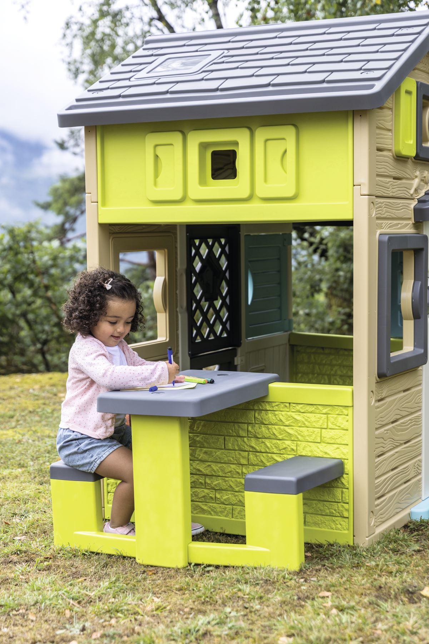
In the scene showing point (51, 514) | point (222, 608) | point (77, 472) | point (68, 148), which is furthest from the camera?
point (68, 148)

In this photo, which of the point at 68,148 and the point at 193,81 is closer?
the point at 193,81

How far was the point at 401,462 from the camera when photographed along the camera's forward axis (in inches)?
176

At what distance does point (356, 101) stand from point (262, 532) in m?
2.04

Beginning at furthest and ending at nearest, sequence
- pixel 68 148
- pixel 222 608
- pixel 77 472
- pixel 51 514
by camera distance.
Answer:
1. pixel 68 148
2. pixel 51 514
3. pixel 77 472
4. pixel 222 608

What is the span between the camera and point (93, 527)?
4.12m

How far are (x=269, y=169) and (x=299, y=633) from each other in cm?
219

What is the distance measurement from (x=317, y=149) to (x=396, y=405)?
1.43 metres

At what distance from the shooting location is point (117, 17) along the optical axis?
34.2ft

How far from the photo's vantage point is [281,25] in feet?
16.2

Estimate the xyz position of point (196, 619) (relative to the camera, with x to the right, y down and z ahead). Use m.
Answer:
(-0.07, 1.19, 3.24)

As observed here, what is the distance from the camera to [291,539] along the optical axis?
12.1 ft

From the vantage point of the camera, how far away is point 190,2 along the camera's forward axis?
34.0 ft

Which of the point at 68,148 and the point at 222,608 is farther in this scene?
the point at 68,148

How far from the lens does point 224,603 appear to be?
134 inches

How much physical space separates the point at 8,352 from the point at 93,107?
275 inches

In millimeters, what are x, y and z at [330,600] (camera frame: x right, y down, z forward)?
(478, 1147, 3348)

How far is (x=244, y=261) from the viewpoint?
6168 millimetres

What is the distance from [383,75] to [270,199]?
80 cm

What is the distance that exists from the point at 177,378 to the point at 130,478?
1.81 feet

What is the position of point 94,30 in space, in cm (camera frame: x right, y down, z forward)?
(-155, -375, 1048)

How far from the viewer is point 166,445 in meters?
3.78

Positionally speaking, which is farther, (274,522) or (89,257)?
(89,257)
